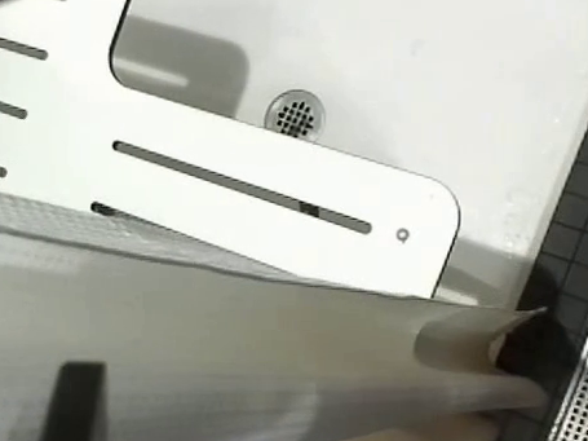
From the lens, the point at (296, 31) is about 200 cm away.
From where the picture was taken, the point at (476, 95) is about 186 cm away.
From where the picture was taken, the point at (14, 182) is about 144 cm away.
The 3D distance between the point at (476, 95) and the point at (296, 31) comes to 40 cm.
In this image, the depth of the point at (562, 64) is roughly 182 cm.
